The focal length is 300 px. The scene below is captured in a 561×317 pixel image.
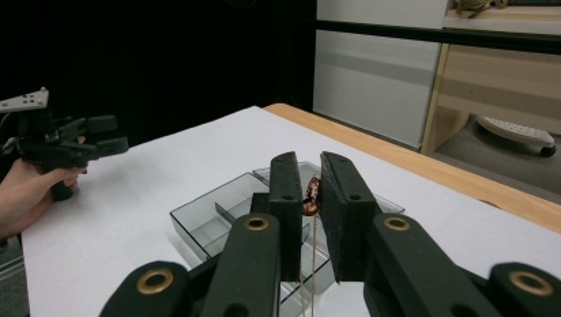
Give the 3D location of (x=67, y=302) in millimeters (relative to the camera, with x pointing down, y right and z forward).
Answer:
(152, -224, 312)

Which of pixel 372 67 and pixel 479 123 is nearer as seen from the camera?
pixel 372 67

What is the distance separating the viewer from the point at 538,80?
1.087 metres

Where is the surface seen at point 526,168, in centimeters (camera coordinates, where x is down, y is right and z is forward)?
(4.8, 123.0, 145.9)

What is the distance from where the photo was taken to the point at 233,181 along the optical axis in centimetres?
40.5

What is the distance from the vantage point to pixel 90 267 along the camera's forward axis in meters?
0.349

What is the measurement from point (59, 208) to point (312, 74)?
4.353 ft

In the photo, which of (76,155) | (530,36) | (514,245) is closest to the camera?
(514,245)

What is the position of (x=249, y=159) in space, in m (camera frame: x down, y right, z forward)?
(0.002, -0.055, 0.533)

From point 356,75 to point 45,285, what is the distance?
157.7 centimetres

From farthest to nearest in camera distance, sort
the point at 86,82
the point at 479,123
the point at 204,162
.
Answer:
the point at 479,123
the point at 86,82
the point at 204,162

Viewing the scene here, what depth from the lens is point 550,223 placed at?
1.254 ft

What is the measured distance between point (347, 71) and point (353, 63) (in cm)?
5.8

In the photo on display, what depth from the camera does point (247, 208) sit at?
16.52 inches

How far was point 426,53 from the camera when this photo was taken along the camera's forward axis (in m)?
1.311

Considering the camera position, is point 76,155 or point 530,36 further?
point 530,36

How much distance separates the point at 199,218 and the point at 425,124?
4.548 feet

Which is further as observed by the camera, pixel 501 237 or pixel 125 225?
pixel 125 225

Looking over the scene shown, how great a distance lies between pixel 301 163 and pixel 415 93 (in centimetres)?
115.2

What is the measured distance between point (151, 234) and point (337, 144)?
0.349 metres

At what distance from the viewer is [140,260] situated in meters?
0.353

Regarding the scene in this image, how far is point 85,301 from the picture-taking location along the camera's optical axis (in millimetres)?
311

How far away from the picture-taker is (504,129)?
157.9 cm
